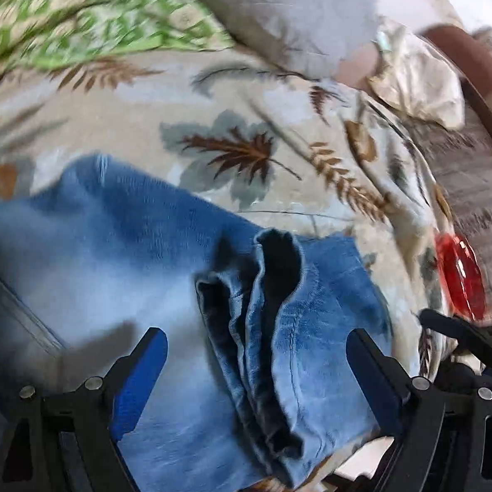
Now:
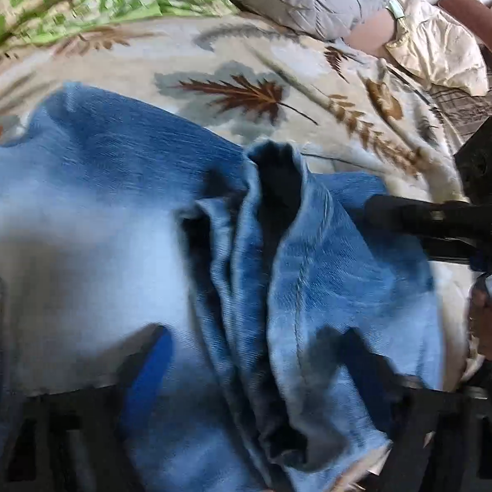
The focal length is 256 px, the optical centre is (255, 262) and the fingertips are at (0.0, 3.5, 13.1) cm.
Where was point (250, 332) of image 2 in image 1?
[256, 367]
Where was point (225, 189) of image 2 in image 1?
[231, 255]
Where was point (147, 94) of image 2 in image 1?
[155, 151]
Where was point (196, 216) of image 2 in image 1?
[213, 282]
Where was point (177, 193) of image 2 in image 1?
[195, 261]
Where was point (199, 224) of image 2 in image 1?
[216, 289]
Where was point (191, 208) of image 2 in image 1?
[209, 276]
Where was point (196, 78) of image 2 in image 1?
[197, 132]
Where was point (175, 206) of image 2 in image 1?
[193, 272]
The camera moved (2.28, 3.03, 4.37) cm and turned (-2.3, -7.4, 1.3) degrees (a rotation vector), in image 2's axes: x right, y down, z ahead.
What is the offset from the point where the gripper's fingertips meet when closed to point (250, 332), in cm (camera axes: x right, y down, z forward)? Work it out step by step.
Match in image 1: (256, 367)
Lens distortion: small
Corrected for the turn = (256, 367) rotated by (2.3, 7.4, -1.3) degrees = (291, 356)
Parallax in x = 291 - 250 = 41 px
Pixels from centre = 291 - 255 = 36 px
Depth = (focal length · move right - pixels from centre · move ahead) / parallax = (256 · 2.28 - 36 · 4.37) / 41 = (583.68 - 157.32) / 41 = 426.36 / 41 = 10.4 cm
Right of the camera = (x - centre x) · depth / focal length = (250 - 255) · 10.4 / 256 = -0.2 cm
Down from the camera = (y - centre y) · depth / focal length = (332 - 262) · 10.4 / 256 = 2.8 cm
From the fingertips = (right, down, depth) - fingertips = (-0.2, 2.8, 10.4) - (0.0, 3.5, 13.1) = (-0.2, -0.7, -2.7) cm
Would closing now pinch that exact spot? maybe
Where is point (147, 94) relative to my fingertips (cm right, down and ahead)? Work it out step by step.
Match in image 1: (155, 151)
Lens distortion: too large to triangulate
Estimated depth ≈ 16.1 cm
Right of the camera ≈ -8.7 cm
Down from the camera ≈ -13.6 cm
From the fingertips = (right, down, depth) - fingertips = (-8.7, -13.6, 16.1) - (0.0, 3.5, 13.1) = (-8.7, -17.1, 3.0) cm
Would closing now pinch that exact spot? no
